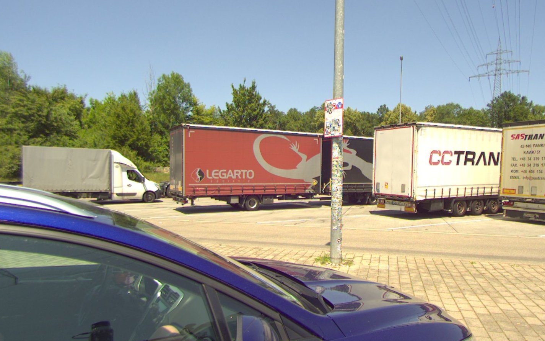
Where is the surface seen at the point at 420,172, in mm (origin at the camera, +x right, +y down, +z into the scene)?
(6371, 80, 15907)

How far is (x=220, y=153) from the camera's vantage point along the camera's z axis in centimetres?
1834

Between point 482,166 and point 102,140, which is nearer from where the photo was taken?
point 482,166

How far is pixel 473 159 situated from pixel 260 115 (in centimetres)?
2983

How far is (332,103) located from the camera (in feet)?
21.2

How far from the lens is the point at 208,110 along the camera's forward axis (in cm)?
4387

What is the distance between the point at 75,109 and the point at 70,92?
9.62 feet

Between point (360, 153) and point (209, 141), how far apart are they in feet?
31.1

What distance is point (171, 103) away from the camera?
41025 mm

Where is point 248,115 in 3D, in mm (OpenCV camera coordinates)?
(-2788, -6187, 44782)

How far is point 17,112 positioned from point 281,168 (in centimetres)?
3167

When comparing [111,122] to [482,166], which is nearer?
[482,166]

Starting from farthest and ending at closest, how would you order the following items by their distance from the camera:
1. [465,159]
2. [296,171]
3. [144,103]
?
[144,103]
[296,171]
[465,159]

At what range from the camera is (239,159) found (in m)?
18.9

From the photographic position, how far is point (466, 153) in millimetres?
17193

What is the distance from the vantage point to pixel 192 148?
58.0 ft

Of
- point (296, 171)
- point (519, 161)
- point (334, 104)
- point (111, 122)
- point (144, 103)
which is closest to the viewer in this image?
point (334, 104)

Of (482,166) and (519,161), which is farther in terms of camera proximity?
(482,166)

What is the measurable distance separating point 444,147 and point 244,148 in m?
9.35

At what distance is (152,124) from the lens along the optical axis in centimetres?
4622

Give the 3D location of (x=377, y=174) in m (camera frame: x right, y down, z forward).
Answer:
(4.93, 0.17, 17.46)

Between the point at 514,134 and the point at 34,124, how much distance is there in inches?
1553

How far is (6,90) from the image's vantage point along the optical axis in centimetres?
4271
